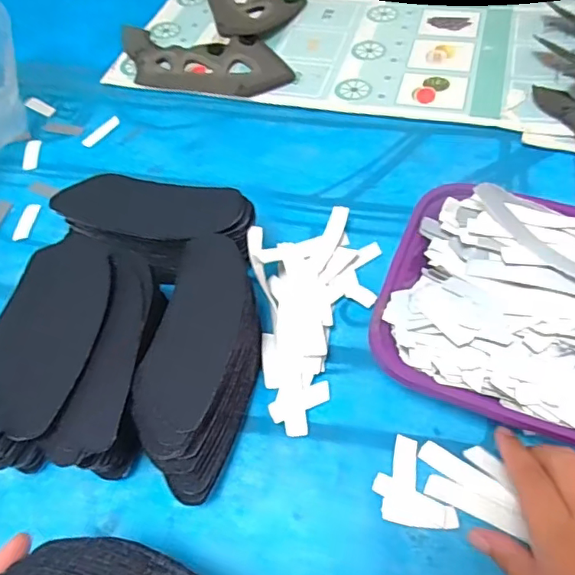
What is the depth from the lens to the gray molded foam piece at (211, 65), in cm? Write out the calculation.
Edges: (126, 54), (294, 72)
Actual span across the view ≈ 19.6 cm
Span in the image = √((294 − 126)² + (72 − 54)²) = 169 px
Focal length ≈ 520 px
Distance from the camera = focal length × actual span ÷ span in the image = 520 × 19.6 ÷ 169 = 60.3 cm
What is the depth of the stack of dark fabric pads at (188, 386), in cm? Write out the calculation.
Edges: (243, 257), (159, 470)
Actual span across the view ≈ 15.1 cm
Span in the image = √((243 − 159)² + (470 − 257)²) = 229 px
Distance from the camera = focal length × actual span ÷ span in the image = 520 × 15.1 ÷ 229 = 34.3 cm
